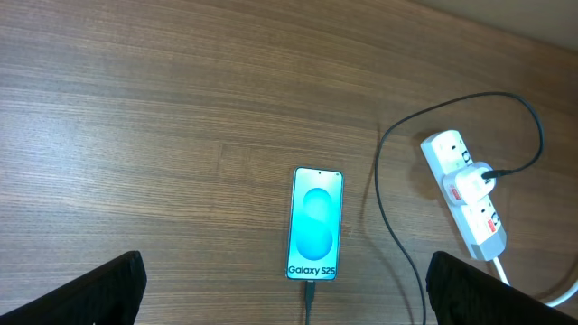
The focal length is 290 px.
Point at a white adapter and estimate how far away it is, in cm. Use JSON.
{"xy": [464, 188], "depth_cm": 40.7}
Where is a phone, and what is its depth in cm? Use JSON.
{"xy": [318, 184], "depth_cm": 39.8}
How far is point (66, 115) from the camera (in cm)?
33.7
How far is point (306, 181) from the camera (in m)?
0.40
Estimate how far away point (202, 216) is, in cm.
36.3
